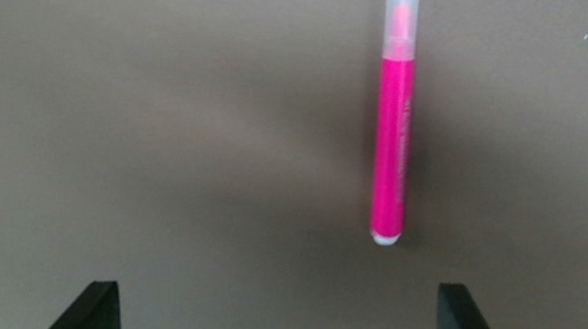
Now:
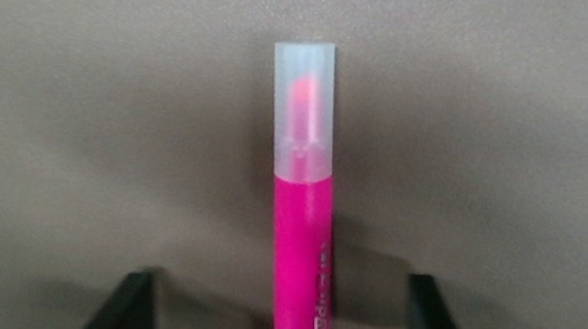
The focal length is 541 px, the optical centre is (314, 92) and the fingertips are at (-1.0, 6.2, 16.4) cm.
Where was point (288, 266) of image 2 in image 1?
[387, 107]
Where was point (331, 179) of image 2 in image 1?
[415, 62]
